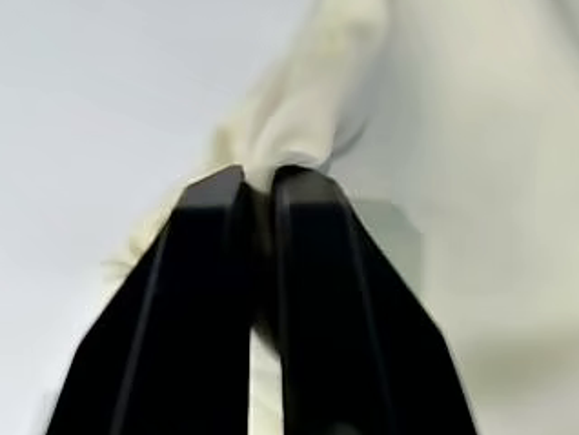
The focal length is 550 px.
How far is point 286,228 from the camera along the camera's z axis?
0.074 m

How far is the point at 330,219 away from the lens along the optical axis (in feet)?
0.246

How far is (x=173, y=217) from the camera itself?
7.8cm

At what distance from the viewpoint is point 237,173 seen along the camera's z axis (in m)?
0.088

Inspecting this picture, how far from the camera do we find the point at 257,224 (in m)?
0.088

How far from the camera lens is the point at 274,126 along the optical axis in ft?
0.347
